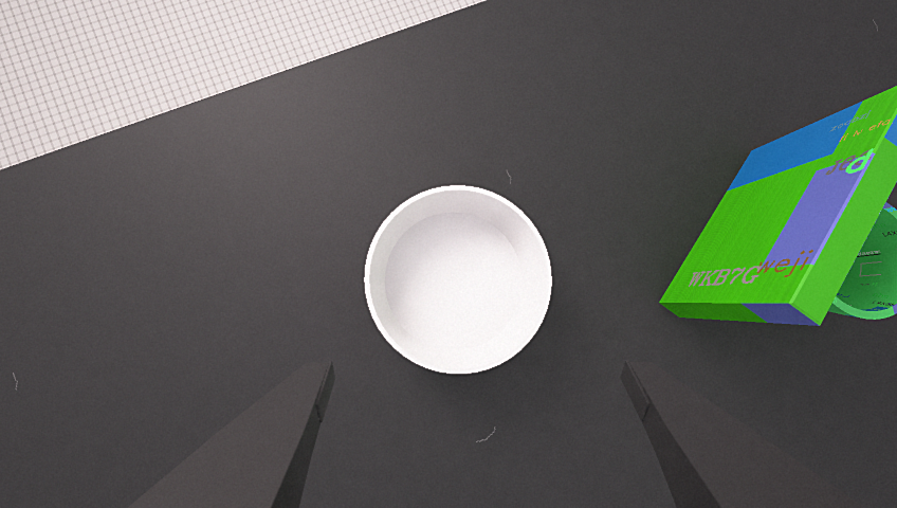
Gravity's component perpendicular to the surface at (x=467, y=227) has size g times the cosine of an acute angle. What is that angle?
0 deg.
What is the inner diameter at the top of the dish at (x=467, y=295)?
3.6 inches.
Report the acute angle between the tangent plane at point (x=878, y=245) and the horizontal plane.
78 deg.
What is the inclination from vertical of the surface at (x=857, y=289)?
13 deg.
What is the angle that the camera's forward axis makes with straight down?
8 deg.
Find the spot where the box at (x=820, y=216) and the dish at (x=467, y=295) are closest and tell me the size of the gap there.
3.2 inches.
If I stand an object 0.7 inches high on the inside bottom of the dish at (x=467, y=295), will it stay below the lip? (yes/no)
Yes.
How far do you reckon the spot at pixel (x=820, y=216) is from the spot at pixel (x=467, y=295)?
6.6 inches.
